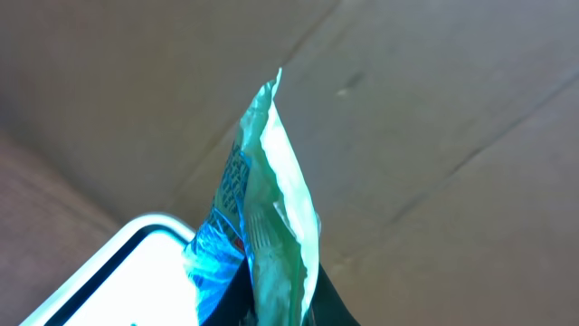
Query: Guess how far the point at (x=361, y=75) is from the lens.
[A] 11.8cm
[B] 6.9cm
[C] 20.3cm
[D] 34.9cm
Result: [C] 20.3cm
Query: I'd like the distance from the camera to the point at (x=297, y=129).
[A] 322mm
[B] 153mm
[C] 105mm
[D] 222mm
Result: [D] 222mm
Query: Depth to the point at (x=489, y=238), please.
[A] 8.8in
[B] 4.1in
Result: [A] 8.8in
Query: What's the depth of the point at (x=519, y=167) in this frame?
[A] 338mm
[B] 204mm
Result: [B] 204mm
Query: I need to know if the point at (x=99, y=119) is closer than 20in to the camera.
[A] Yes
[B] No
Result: [A] Yes
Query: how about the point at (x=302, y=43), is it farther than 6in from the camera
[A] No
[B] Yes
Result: [B] Yes
